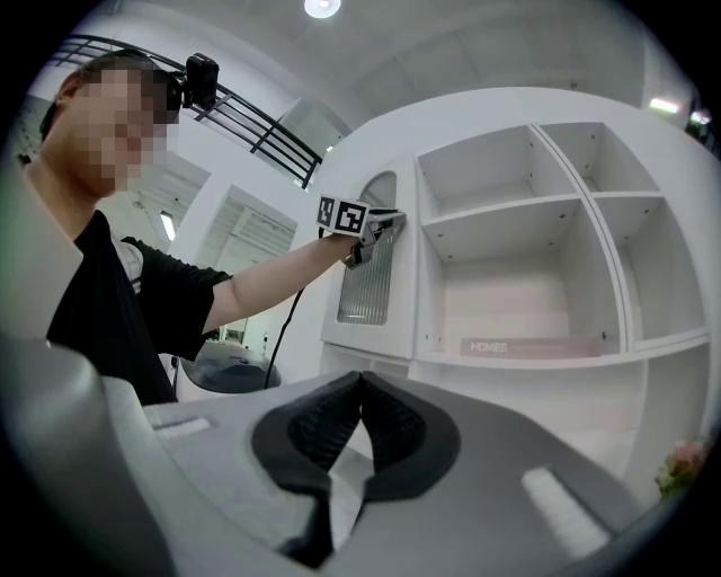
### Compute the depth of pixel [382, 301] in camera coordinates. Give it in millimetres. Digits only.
407

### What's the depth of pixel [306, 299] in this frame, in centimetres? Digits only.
111.4

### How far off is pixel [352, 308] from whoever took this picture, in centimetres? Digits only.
46.4

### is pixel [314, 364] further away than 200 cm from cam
no

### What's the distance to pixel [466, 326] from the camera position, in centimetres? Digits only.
46.0

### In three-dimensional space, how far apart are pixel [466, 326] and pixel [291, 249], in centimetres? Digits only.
161.2

